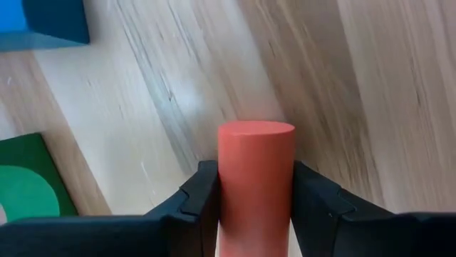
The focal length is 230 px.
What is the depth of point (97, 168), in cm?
10.0
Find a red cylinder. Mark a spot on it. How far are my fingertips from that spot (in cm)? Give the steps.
Where the fingertips would meet: at (251, 171), depth ~ 11.0 cm
Red cylinder: at (255, 142), depth ~ 7.8 cm
Forward = object depth - fingertip depth = 7.8 - 11.0 = -3.2 cm
Right of the fingertips ~ -0.2 cm
Down from the fingertips ~ -1.5 cm
Total distance = sqrt(forward**2 + right**2 + down**2) = sqrt((-3.2)**2 + (-0.2)**2 + (-1.5)**2) = 3.5 cm
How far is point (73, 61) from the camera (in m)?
0.092
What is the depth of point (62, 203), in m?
0.103
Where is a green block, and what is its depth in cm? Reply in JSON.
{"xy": [33, 193], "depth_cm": 10.1}
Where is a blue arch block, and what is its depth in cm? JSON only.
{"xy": [48, 32], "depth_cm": 7.6}
